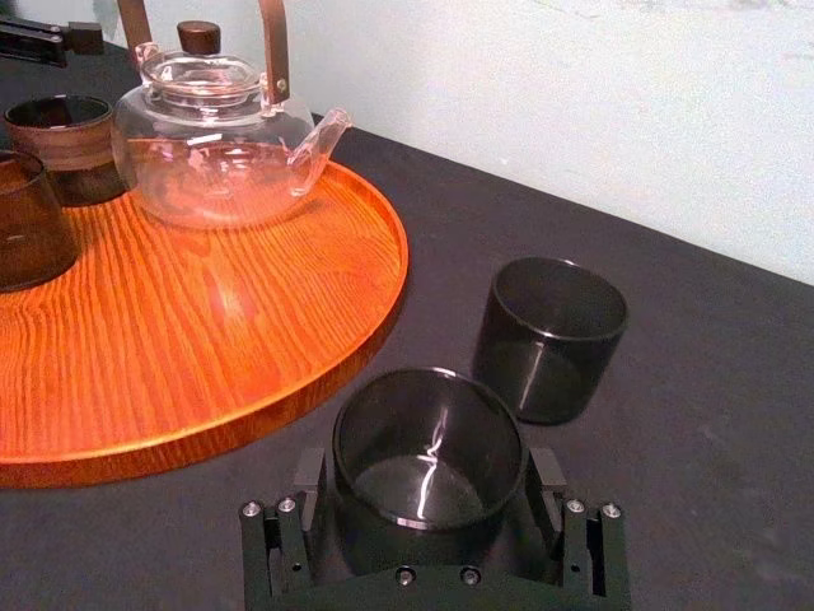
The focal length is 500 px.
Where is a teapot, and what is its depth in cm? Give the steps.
Pixel: (219, 147)
Edges: (115, 113), (346, 113)
Apparent span = 346 - 115 = 231 px
Real span: about 15.8 cm
Distance = focal length * real span / apparent span = 500 * 15.8 / 231 = 34.2 cm
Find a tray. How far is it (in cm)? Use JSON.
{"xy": [182, 343], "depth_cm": 27.2}
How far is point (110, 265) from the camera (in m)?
0.32
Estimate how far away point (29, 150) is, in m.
0.34
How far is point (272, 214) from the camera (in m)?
0.36
